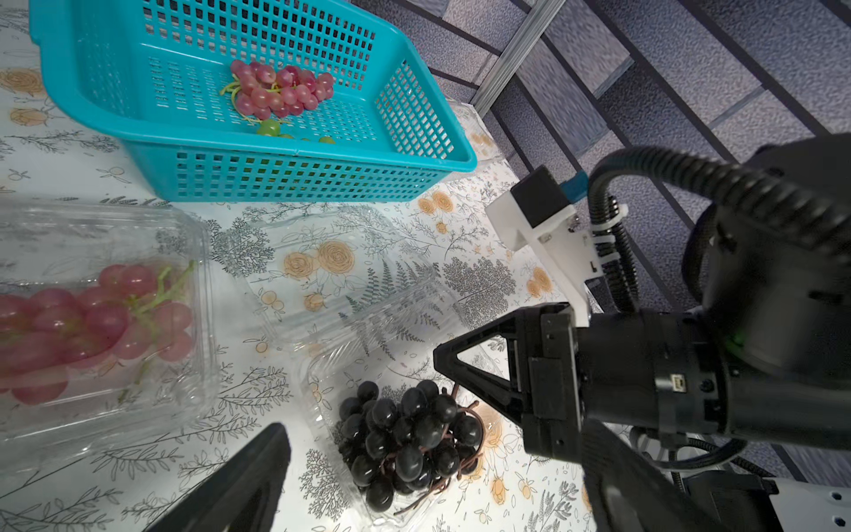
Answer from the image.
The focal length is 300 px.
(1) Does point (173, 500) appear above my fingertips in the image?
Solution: No.
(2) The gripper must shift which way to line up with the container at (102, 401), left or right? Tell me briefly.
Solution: Left, judging by the image.
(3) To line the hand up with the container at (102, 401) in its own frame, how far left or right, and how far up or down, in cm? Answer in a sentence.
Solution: It's 20.4 centimeters left and 6.7 centimeters down in the gripper's frame.
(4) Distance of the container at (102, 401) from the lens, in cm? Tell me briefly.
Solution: The depth is 18.5 centimeters.
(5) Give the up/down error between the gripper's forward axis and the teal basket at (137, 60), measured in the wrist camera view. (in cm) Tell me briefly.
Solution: The teal basket at (137, 60) is 12.5 centimeters up.
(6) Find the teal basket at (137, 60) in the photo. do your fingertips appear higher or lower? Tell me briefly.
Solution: In the photo, the fingertips appear lower than the teal basket at (137, 60).
